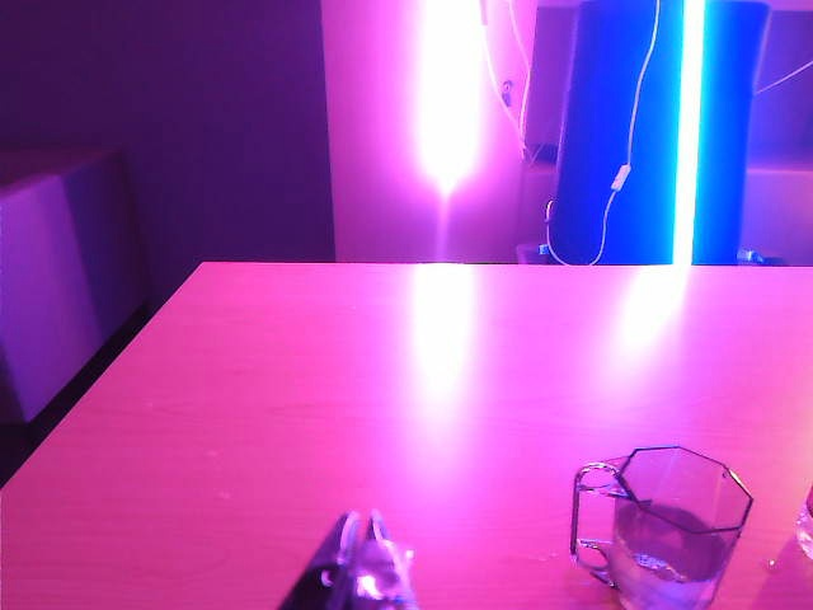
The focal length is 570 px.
1. left or right of the gripper, the mug at (681,511)? Reply in plain English.
The side of the gripper that the mug at (681,511) is on is the right.
2. Tell me the distance from the viewpoint to the mug at (681,511). Use millimeters. Reply in plain English.
From the viewpoint of this photo, the mug at (681,511) is 418 mm away.
